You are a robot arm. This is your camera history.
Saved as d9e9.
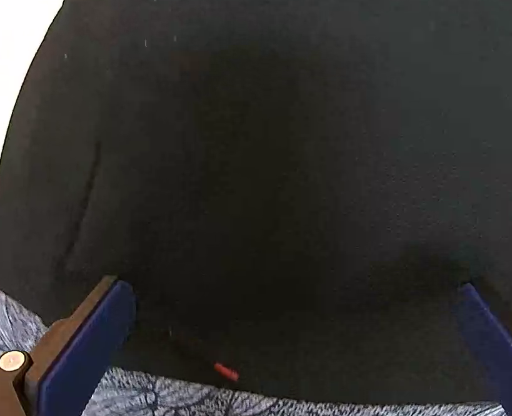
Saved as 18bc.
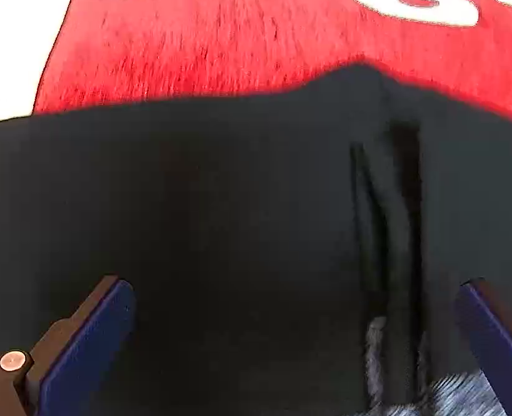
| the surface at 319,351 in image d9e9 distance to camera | 14 centimetres |
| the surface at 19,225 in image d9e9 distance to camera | 17 centimetres |
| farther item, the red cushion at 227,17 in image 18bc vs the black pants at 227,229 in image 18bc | The red cushion |
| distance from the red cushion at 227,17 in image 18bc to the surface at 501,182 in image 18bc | 21 centimetres |
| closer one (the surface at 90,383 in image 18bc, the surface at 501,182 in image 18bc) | The surface at 90,383 in image 18bc |
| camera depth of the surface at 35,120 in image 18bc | 18 centimetres |
